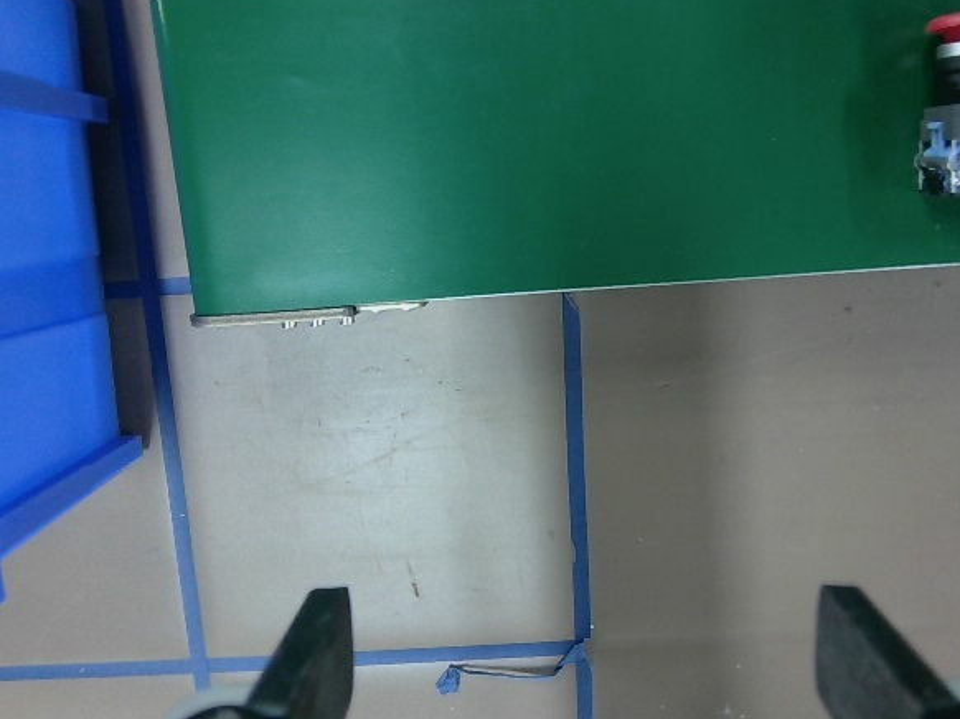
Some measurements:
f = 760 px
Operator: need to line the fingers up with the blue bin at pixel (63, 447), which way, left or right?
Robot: From what I can see, left.
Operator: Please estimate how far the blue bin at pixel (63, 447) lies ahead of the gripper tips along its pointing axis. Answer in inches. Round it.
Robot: Estimated 9 in.
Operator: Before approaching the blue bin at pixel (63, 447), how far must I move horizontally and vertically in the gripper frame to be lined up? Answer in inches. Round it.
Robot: Shift 10 in to the left and 1 in down.
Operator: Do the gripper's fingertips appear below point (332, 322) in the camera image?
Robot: Yes.
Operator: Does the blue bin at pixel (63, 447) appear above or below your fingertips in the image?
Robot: The blue bin at pixel (63, 447) appears above the fingertips in the image.
